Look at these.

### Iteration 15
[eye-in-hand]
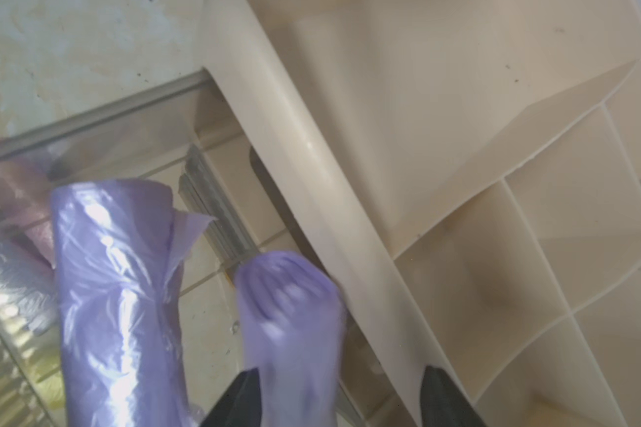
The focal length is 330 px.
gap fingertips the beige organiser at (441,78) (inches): 5

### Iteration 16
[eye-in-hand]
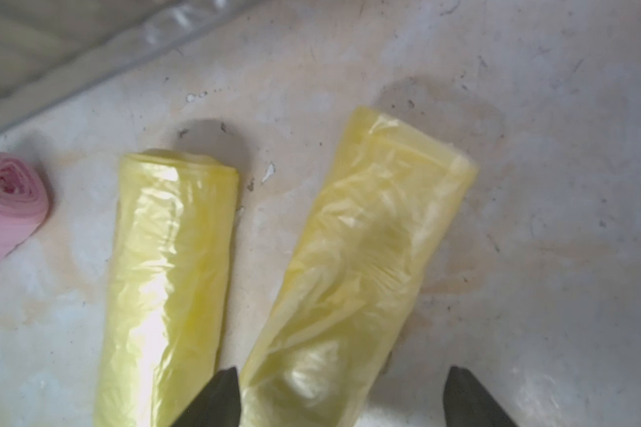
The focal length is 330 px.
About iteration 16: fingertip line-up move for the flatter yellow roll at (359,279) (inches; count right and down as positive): (0, -1)
